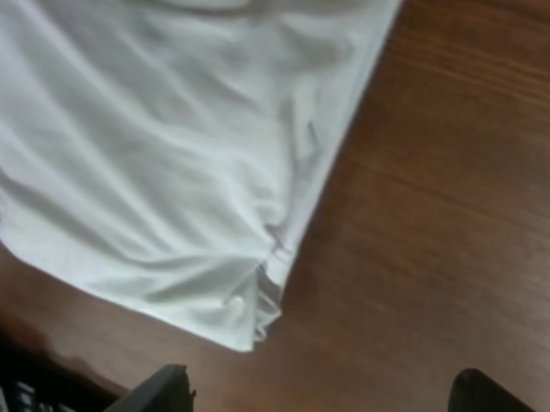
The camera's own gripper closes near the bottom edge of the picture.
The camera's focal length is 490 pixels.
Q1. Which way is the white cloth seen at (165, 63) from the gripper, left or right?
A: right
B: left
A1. B

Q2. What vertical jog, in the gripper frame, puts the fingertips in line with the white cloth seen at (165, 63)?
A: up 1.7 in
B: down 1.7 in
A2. A

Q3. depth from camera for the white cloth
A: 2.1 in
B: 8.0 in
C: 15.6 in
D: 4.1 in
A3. B

